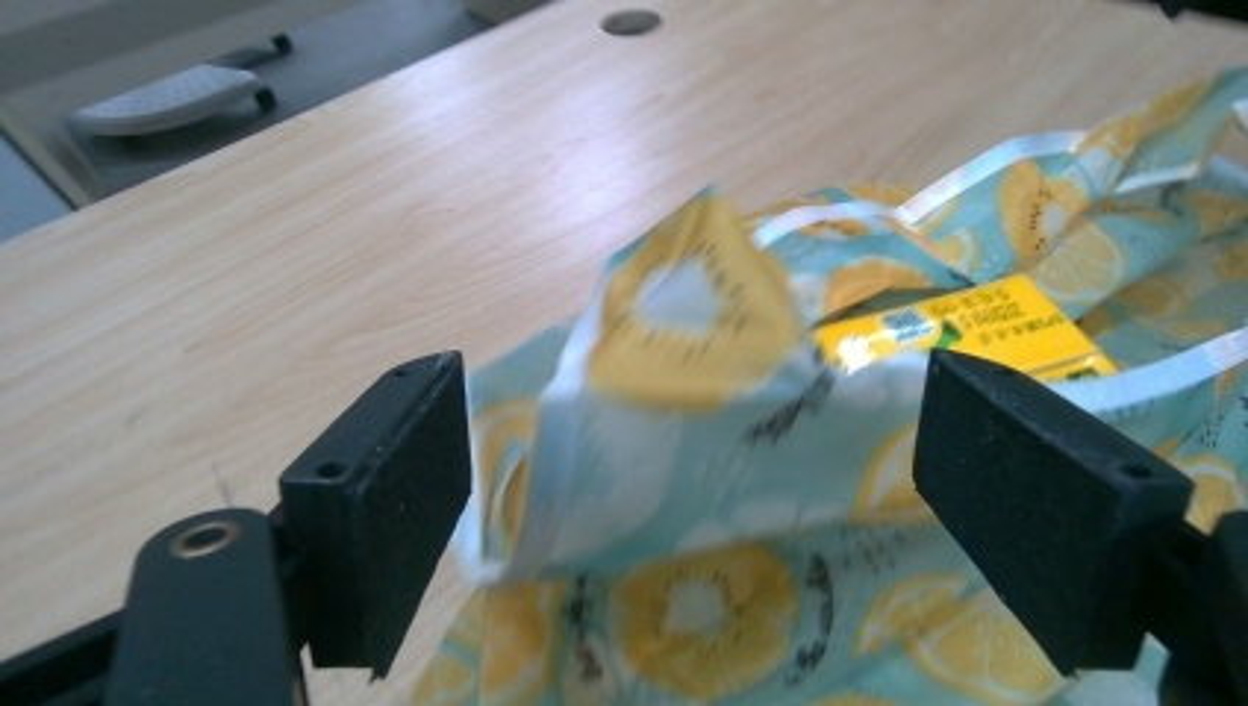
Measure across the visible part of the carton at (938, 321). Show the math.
Physical size ≈ 5.4 cm
Endpoints: (841, 317), (1079, 328)
Size in the image = √((1079 − 841)² + (328 − 317)²) = 238 px
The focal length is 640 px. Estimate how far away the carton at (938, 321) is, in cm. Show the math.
Distance from the camera = focal length × physical size / size in the image = 640 × 5.4 / 238 = 14.5 cm
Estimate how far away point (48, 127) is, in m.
1.21
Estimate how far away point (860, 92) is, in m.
0.42
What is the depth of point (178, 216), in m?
0.39
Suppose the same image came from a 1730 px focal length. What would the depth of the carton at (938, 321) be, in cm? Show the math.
Distance from the camera = focal length × physical size / size in the image = 1730 × 5.4 / 238 = 39.3 cm
